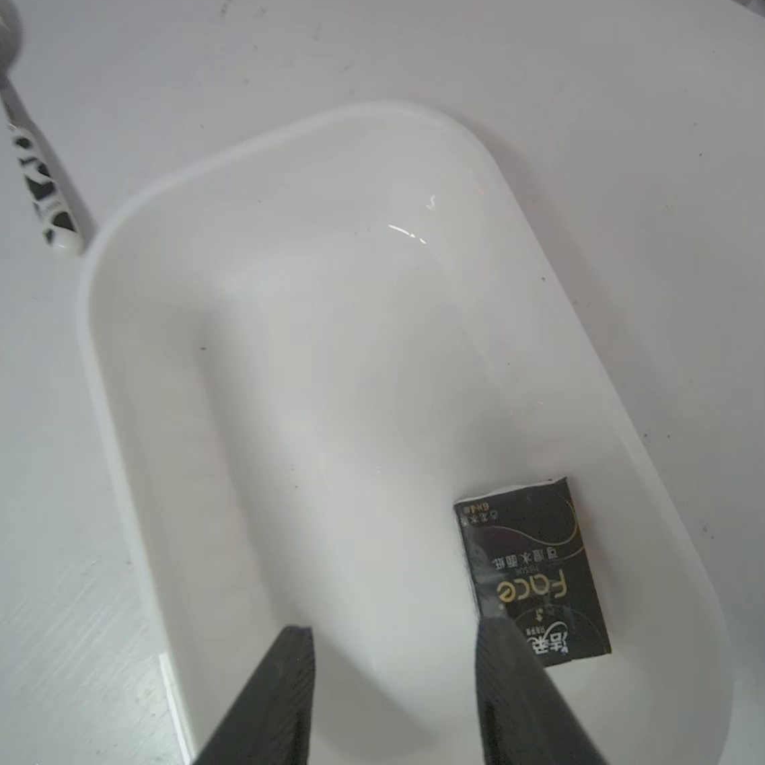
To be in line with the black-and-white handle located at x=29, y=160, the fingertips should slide 18.9 centimetres left.
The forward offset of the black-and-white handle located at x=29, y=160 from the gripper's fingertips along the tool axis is 21.5 centimetres.
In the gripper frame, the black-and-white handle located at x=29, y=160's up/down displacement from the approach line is 7.5 centimetres up.
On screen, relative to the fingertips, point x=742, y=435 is higher.
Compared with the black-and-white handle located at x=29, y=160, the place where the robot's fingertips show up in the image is lower.
